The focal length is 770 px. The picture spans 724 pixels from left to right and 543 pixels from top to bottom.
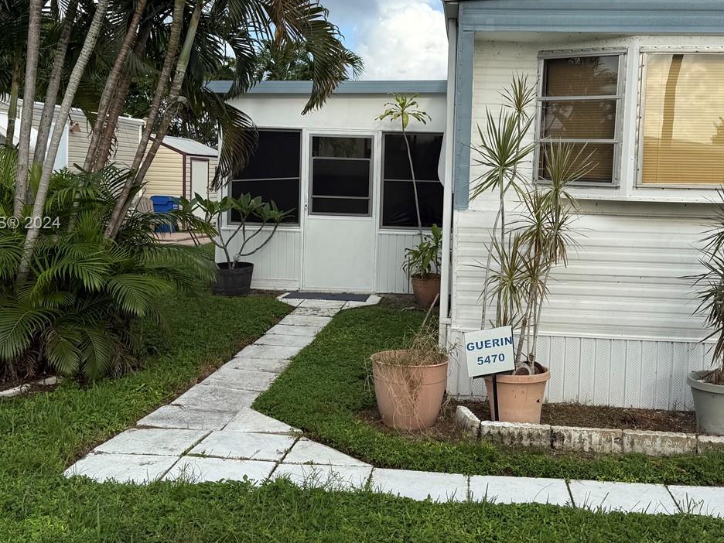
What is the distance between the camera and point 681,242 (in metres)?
5.28

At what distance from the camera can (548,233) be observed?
16.3ft

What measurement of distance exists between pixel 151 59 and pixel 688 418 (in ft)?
17.9

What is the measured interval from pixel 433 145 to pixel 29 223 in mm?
5185

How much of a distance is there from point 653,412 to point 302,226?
569cm

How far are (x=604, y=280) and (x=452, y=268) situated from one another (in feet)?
3.64

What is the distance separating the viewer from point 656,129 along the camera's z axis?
513cm

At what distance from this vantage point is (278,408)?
5.34 metres

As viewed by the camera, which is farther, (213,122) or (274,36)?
(213,122)

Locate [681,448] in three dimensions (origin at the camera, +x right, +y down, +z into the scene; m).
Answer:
(1.89, 1.04, 4.47)

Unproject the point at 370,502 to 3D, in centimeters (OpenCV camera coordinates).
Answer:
(5, 110, 378)

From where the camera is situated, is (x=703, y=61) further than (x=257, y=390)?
No

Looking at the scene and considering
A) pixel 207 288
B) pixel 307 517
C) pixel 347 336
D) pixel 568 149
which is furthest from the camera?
pixel 207 288

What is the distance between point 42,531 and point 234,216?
22.7 ft

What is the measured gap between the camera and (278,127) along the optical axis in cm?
991

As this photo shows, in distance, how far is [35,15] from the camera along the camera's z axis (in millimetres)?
5667

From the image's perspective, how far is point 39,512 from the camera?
3697 millimetres

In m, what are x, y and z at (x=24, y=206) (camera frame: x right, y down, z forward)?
(-2.48, -0.49, 5.94)

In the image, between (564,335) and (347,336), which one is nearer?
(564,335)

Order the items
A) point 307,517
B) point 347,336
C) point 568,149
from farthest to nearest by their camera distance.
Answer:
point 347,336 > point 568,149 > point 307,517

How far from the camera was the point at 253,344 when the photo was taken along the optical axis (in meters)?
7.42

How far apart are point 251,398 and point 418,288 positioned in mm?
3701

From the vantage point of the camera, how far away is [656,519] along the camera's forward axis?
3558 mm
